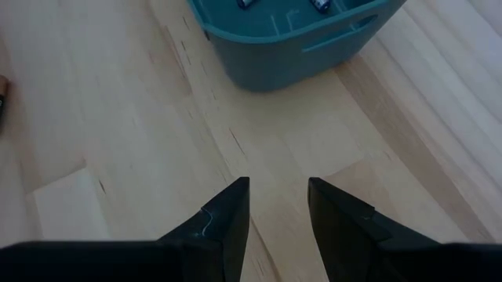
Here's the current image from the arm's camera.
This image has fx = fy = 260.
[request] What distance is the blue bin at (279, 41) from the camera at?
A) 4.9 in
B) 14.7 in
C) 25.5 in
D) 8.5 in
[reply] A)
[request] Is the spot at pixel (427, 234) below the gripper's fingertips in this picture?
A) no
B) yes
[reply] B)
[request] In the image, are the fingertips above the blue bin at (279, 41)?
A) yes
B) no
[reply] B)
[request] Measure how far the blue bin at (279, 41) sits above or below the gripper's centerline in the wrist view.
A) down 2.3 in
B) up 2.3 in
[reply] B)
